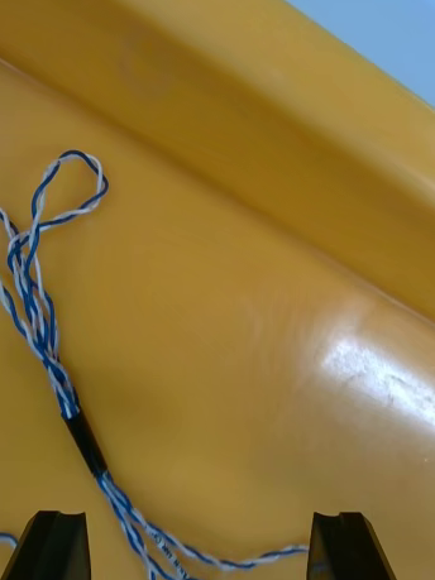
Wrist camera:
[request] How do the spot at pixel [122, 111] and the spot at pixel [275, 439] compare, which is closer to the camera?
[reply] spot at pixel [122, 111]
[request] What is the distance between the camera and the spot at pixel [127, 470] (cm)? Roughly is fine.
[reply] 15
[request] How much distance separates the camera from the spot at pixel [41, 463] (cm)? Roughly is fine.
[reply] 14
